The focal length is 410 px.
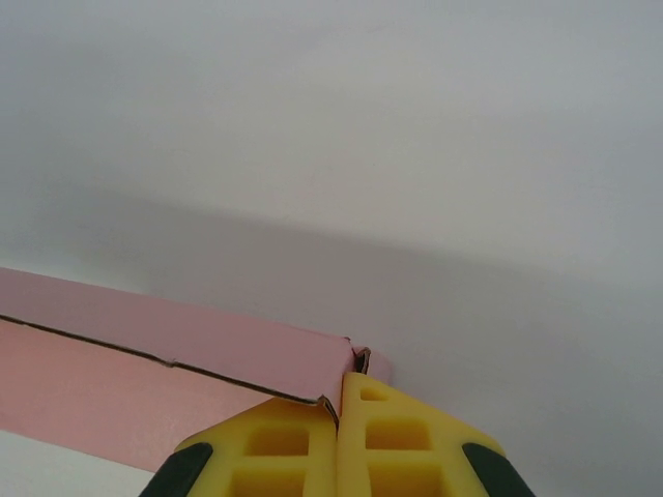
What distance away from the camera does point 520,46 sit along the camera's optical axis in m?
0.26

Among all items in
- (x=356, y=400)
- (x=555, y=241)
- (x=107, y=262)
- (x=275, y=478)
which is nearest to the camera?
(x=275, y=478)

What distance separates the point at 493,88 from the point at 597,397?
0.18 meters

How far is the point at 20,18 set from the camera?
384mm

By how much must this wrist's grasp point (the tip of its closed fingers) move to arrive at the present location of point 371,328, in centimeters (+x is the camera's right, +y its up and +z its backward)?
(1.8, -0.6, -11.3)

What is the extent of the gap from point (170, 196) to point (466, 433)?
24.5 cm

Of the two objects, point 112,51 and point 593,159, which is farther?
point 112,51

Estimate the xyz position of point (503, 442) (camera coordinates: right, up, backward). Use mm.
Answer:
(74, -85, -176)

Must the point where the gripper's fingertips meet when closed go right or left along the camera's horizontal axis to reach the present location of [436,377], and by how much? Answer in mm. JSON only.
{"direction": "right", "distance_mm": 48}

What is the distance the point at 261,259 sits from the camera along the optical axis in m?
0.23

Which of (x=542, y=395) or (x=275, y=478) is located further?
(x=542, y=395)

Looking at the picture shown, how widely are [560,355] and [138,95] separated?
12.97 inches

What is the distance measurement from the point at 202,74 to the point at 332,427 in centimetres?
30.3

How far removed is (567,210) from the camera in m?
0.21

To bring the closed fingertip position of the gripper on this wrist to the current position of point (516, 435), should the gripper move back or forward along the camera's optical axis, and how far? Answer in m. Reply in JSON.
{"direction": "forward", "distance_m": 0.082}

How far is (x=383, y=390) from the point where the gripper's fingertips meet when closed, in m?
0.01

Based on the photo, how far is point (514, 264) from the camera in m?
0.20

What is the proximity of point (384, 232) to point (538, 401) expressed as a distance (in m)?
0.11

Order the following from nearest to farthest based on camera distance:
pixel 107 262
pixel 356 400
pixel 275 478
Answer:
pixel 275 478, pixel 356 400, pixel 107 262

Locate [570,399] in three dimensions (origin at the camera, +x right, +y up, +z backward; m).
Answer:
(0.105, -0.067, -0.177)

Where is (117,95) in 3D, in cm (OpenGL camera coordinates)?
(-16.9, 11.9, -31.4)

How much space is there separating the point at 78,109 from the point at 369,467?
0.36m

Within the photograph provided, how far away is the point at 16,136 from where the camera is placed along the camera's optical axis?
0.32 metres

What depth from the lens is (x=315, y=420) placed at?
0.07m

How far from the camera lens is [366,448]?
0.211 ft

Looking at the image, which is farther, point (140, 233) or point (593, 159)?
point (140, 233)

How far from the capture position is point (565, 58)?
248 millimetres
